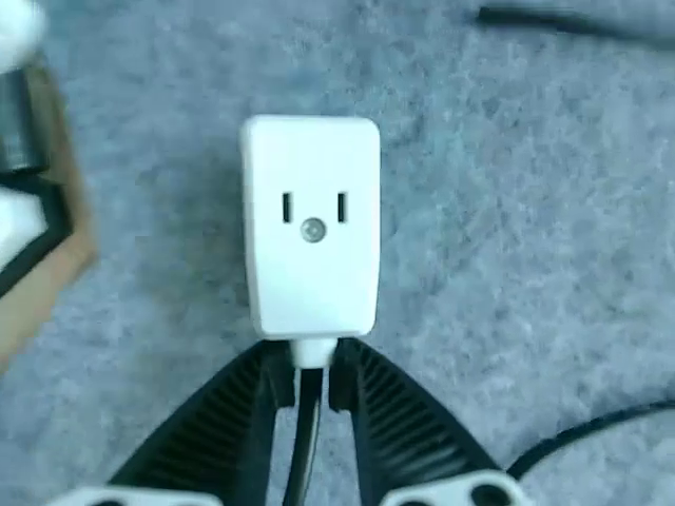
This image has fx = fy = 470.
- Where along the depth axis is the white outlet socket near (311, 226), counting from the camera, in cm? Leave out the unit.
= 10.3
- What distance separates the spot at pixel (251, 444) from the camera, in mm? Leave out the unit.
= 89
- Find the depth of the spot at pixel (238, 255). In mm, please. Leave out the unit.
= 149
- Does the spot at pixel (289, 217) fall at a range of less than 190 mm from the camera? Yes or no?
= Yes
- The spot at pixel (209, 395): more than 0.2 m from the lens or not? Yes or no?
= No
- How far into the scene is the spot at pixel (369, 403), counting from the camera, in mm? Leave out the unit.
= 100
